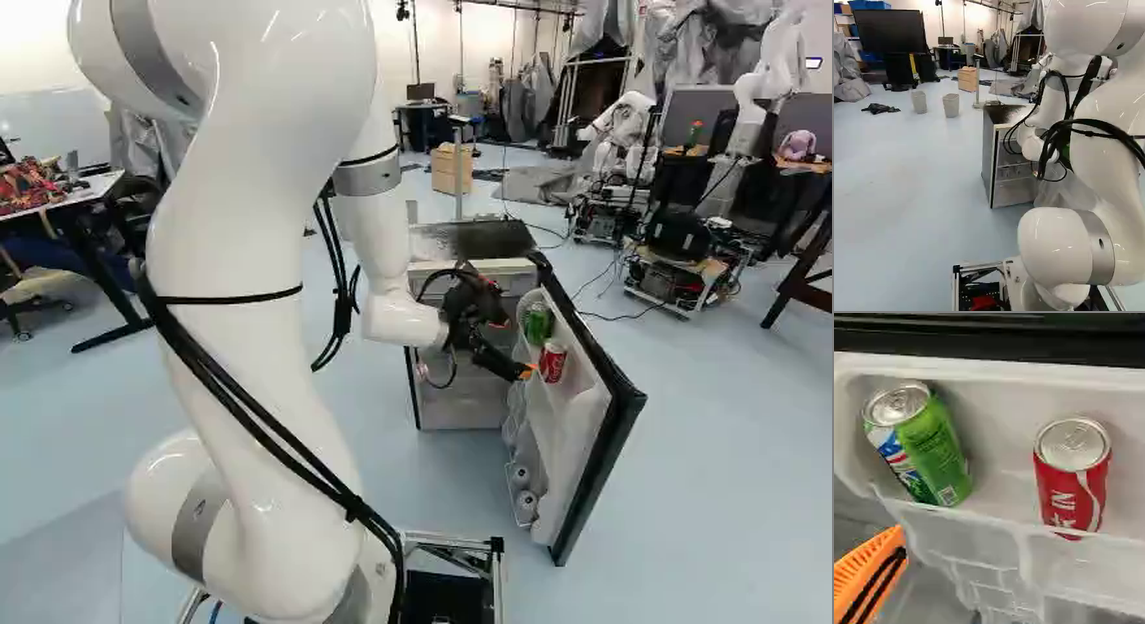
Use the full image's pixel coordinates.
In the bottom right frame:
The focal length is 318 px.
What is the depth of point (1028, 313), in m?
0.203
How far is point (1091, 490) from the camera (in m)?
0.227
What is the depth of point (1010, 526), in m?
0.290
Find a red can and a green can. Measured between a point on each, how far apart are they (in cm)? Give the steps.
Red can: at (1072, 482), depth ~ 21.8 cm
Green can: at (919, 446), depth ~ 24.6 cm
Gap across the image ~ 11.8 cm
Depth gap = 24.6 - 21.8 = 2.8 cm
Total distance = sqrt(gap across the image**2 + depth gap**2) = sqrt(11.8**2 + 2.8**2) = 12.1 cm
